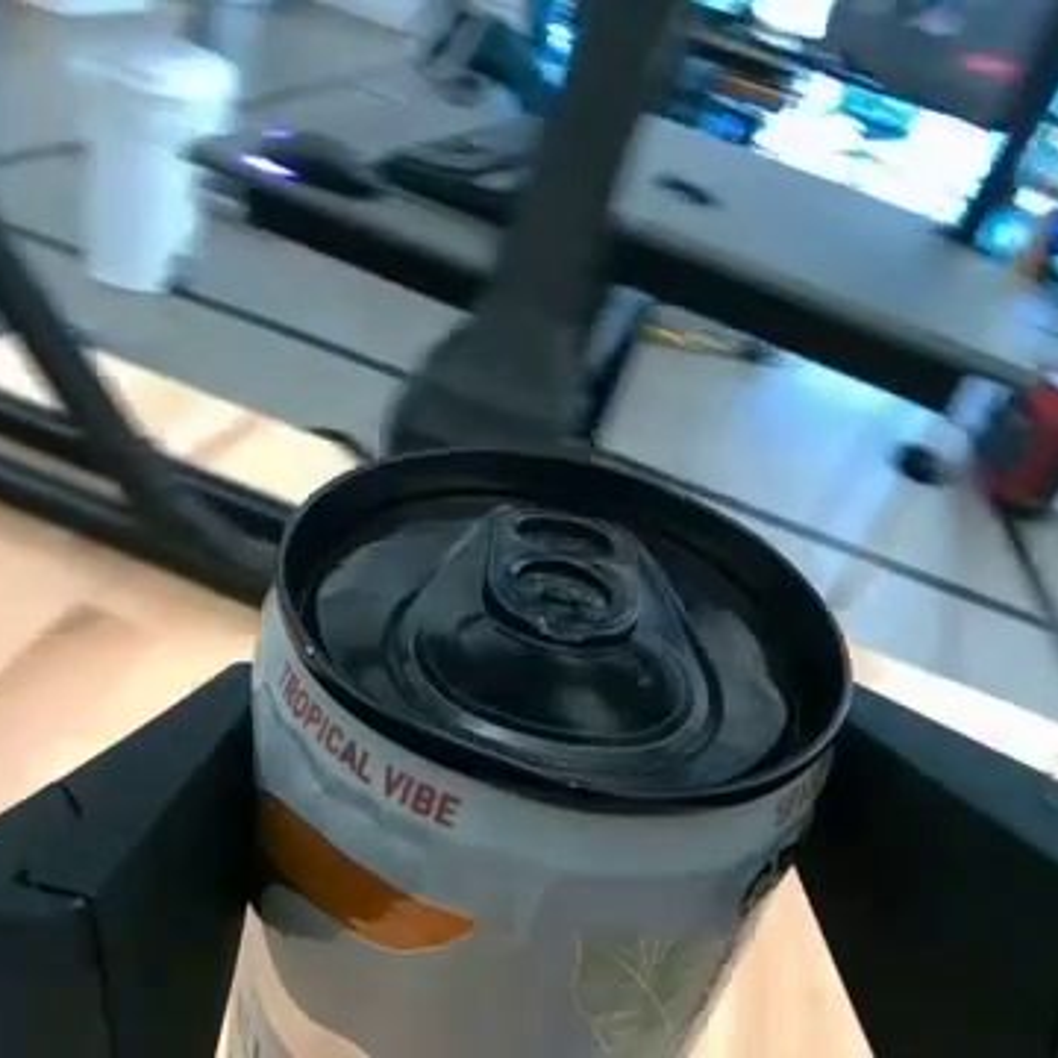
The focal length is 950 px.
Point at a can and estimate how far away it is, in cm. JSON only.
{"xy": [551, 662], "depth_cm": 8.3}
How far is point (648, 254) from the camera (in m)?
0.781
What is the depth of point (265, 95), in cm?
384.9
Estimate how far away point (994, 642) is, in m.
2.368
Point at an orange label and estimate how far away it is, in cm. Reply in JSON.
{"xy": [368, 906], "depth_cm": 7.8}
